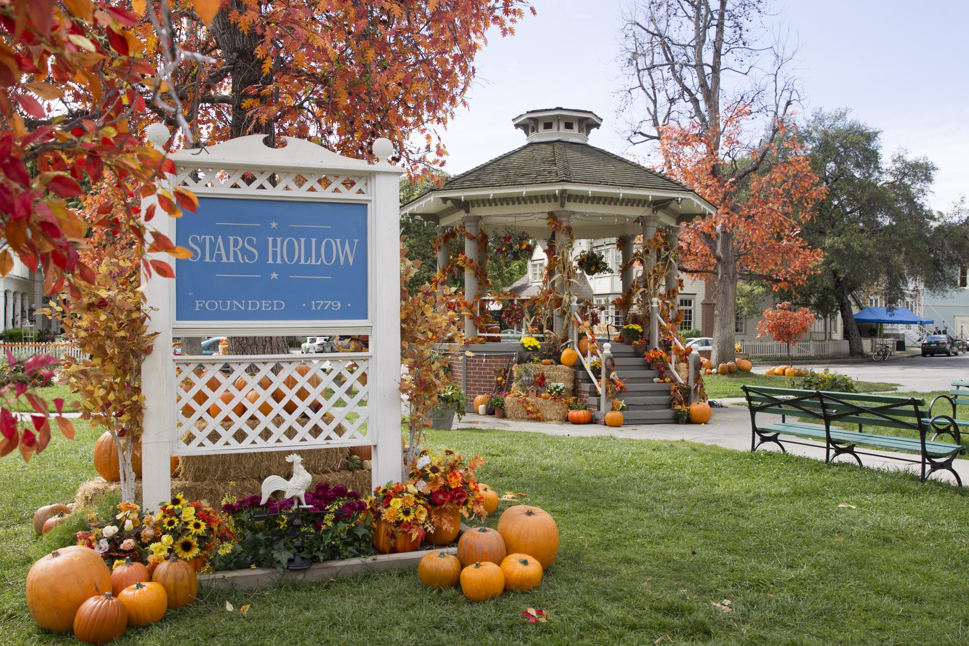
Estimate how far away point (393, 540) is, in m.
4.457
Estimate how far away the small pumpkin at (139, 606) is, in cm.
354.5
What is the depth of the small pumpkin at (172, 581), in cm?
375.2
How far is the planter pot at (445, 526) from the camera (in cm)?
460.5
